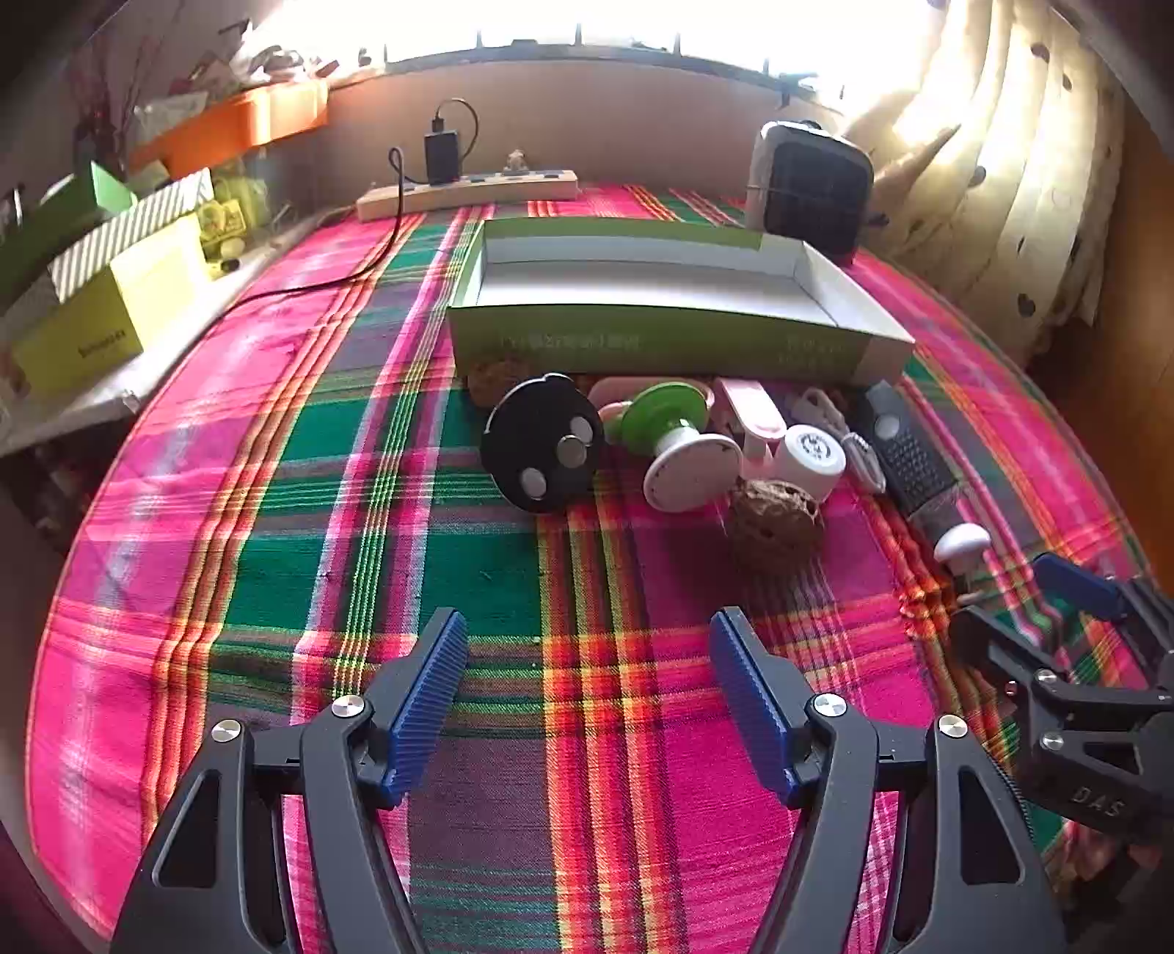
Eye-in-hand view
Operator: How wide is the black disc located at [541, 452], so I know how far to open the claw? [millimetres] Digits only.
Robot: 41
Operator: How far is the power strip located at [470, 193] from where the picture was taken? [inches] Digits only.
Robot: 16.1
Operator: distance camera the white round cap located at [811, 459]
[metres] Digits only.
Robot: 0.150
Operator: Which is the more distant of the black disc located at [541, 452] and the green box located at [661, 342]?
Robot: green box
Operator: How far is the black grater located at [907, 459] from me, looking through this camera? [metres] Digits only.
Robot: 0.155
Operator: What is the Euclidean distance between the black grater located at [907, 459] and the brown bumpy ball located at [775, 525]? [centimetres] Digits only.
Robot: 8.8
